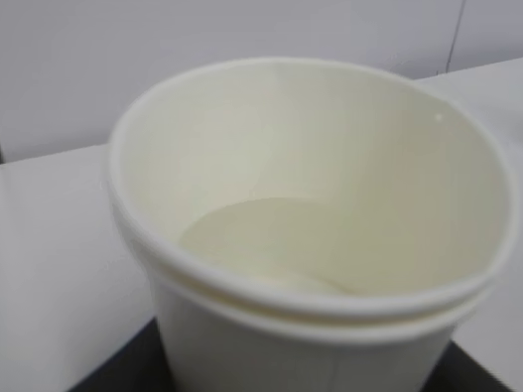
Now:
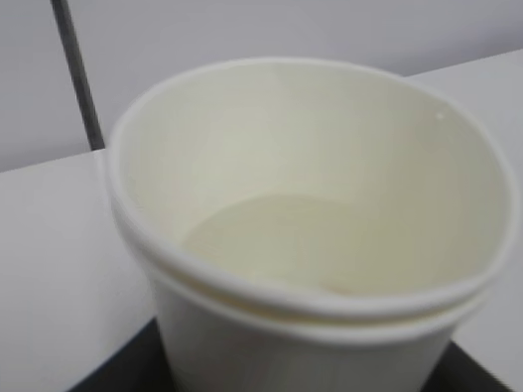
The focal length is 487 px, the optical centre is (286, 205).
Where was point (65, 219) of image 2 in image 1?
out of view
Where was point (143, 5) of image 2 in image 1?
[48, 16]
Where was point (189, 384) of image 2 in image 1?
on the gripper
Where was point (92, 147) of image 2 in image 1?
out of view
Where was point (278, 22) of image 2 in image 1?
[195, 39]
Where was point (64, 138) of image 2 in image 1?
out of view
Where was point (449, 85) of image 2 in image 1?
hidden
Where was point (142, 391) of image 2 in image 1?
on the gripper
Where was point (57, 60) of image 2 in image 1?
out of view
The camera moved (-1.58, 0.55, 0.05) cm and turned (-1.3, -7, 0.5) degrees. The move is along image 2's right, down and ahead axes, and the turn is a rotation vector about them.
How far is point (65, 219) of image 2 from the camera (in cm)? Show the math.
Same point in image 1: out of view, so can't triangulate
Depth by eye: about 24.0 cm
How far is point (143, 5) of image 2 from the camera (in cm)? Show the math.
Same point in image 1: (48, 16)
Lens distortion: small
With the camera's turn undone = (48, 16) rotated by (1.3, 7, -0.5) degrees = (115, 15)
Parallax in x = 115 - 143 = -28 px
Pixels from centre = 115 - 286 = -171 px
Depth = (focal length * move right - pixels from centre * move ahead) / parallax = (487 * (-1.58) - (-171) * 0.05) / (-28) = (-769.46 - (-8.55)) / (-28) = -760.91 / (-28) = 27.2 cm
